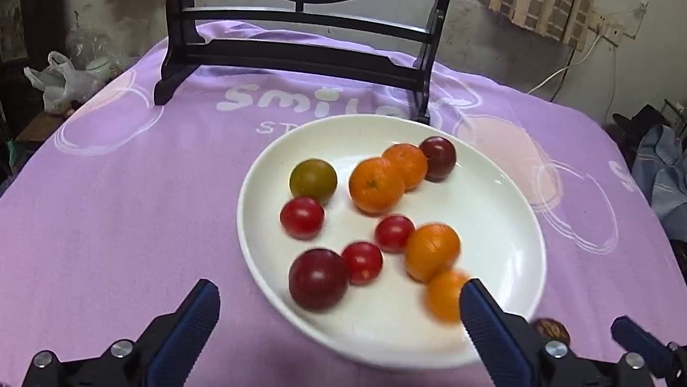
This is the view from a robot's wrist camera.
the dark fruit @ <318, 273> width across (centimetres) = 4
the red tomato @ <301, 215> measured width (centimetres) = 3
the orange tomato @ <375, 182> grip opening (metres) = 0.04
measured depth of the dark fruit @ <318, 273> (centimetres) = 18
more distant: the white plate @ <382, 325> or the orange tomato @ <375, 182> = orange tomato
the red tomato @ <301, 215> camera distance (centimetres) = 23
